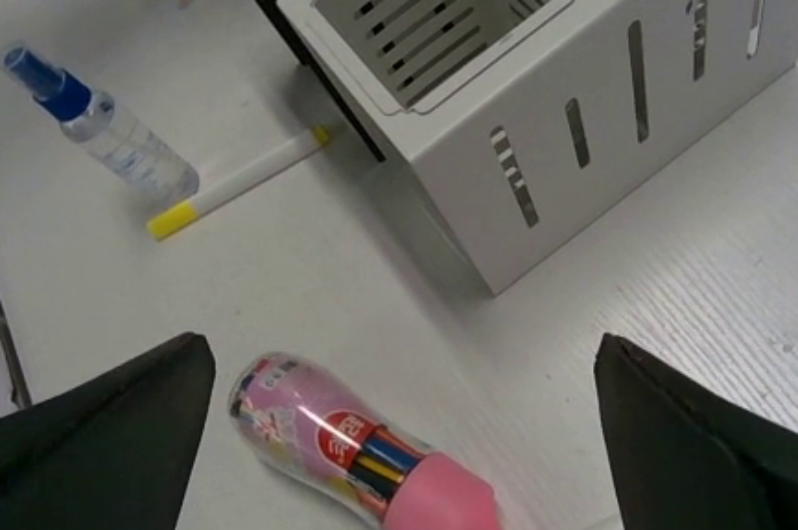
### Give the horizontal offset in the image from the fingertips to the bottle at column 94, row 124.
left 171 millimeters

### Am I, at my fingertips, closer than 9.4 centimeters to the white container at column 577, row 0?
no

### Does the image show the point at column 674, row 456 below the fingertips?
yes

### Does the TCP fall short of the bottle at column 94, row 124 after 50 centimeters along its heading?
no

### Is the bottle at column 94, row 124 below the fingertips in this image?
no

